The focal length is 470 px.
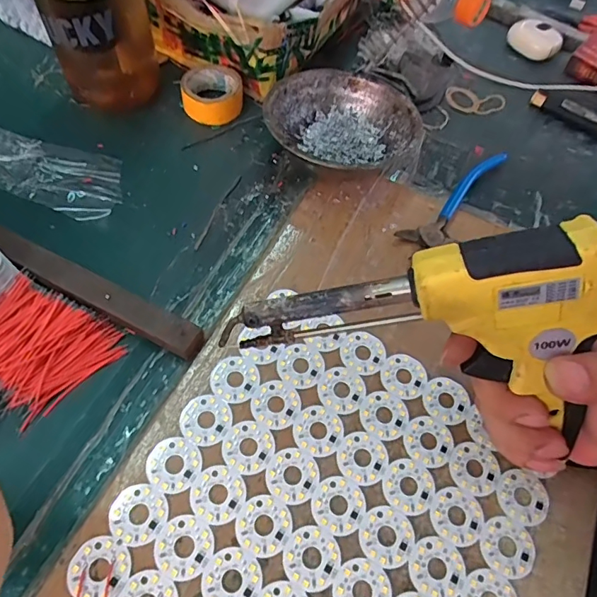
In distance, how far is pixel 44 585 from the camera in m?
0.242

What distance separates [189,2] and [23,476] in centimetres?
38.9

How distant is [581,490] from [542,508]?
0.101 feet

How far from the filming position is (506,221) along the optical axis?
1.306 ft

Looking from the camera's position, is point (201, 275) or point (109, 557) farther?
point (201, 275)

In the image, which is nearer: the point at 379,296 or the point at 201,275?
the point at 379,296

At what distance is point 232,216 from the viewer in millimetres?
378

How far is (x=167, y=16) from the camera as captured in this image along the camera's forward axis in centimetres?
42.6

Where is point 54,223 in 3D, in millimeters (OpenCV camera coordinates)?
(-184, -57, 357)

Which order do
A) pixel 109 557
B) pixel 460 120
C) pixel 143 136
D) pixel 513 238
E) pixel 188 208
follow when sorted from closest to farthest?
pixel 513 238 < pixel 109 557 < pixel 188 208 < pixel 143 136 < pixel 460 120

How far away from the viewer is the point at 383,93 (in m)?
0.420

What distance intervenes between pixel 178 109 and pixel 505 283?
351mm

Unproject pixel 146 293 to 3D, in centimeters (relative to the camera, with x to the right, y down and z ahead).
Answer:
(-10.7, -0.4, 33.4)

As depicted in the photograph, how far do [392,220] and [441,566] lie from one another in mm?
245

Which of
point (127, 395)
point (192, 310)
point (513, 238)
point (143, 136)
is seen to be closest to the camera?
point (513, 238)

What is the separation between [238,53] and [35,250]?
0.243 m

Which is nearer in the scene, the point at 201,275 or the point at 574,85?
the point at 201,275

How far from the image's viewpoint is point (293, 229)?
0.368 metres

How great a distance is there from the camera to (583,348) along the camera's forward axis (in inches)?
8.70

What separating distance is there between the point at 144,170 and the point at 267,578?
31.2cm

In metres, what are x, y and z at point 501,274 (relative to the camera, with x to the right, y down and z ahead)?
(0.085, -0.010, 0.199)

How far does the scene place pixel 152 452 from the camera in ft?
0.910

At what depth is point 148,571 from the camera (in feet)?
0.810
